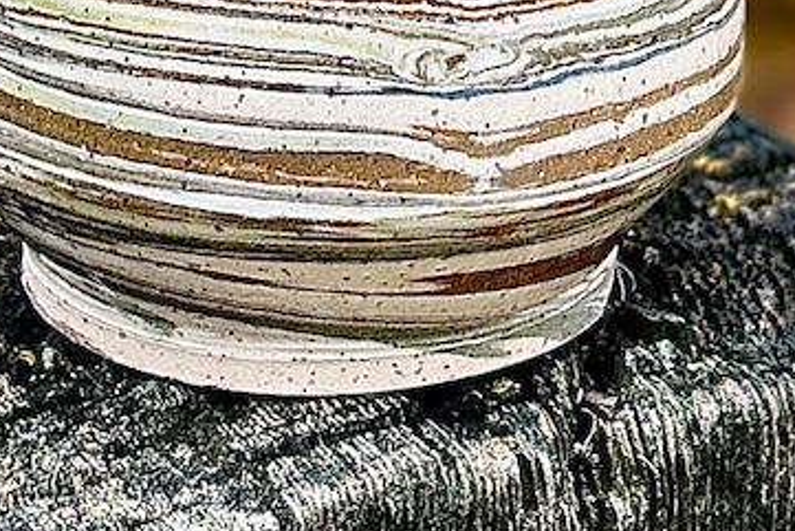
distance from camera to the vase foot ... 0.483 m
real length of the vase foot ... 0.066 m
